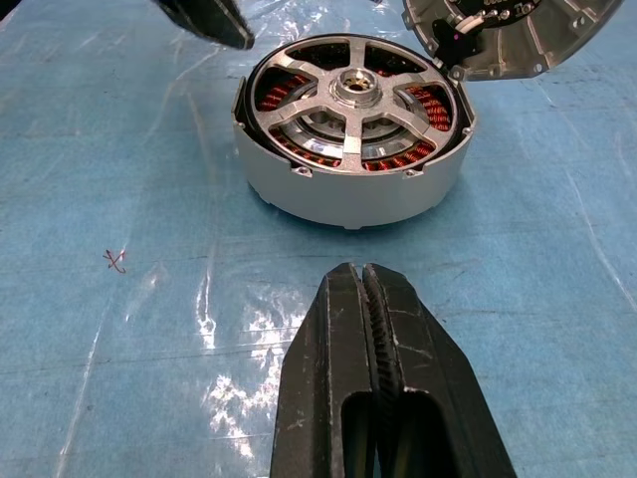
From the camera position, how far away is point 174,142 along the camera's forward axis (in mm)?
177

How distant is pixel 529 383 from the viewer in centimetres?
11.2

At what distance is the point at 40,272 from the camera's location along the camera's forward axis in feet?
0.434

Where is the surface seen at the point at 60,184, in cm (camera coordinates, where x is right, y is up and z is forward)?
(-10.3, 2.3, 15.9)

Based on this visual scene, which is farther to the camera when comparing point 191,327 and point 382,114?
point 382,114

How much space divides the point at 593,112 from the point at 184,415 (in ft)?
0.757

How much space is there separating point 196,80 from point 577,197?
0.191 m

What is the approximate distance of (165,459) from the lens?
0.098 meters

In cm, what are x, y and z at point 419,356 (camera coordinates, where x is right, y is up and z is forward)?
(1.7, -1.9, 6.4)

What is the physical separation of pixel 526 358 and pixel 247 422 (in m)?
0.083

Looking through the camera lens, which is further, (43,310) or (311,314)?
(43,310)

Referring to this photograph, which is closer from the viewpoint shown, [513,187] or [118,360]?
[118,360]

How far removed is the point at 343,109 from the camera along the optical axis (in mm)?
142

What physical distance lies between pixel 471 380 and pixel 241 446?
0.065m

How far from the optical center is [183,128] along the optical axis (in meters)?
0.183

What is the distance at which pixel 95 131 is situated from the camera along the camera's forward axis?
0.181 meters

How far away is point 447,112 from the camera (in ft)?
0.481

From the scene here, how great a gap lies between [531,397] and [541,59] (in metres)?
0.116

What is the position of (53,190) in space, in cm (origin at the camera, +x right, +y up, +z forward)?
(-10.5, 2.0, 15.7)

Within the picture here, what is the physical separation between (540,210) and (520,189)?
0.013 meters

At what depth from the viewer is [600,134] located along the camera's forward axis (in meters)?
0.187

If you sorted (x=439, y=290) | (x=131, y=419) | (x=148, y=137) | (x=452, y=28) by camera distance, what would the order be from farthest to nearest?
(x=148, y=137)
(x=452, y=28)
(x=439, y=290)
(x=131, y=419)

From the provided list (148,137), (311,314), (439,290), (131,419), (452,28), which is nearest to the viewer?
(311,314)
